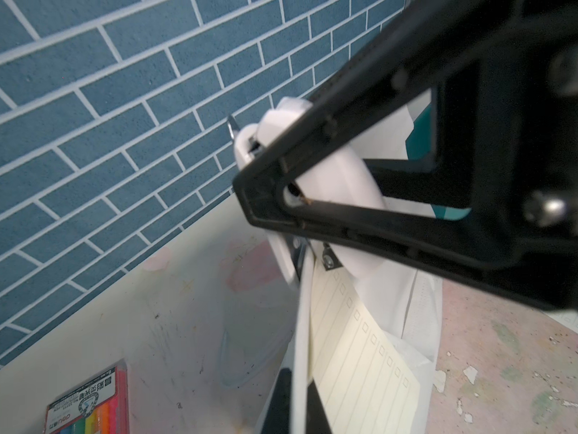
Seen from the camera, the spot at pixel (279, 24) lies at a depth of 46 centimetres.
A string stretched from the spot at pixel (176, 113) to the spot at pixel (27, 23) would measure 16 centimetres.
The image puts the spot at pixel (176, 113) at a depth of 40 centimetres.
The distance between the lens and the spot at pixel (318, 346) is 11 centimetres.
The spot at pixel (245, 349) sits 32 centimetres from the camera.
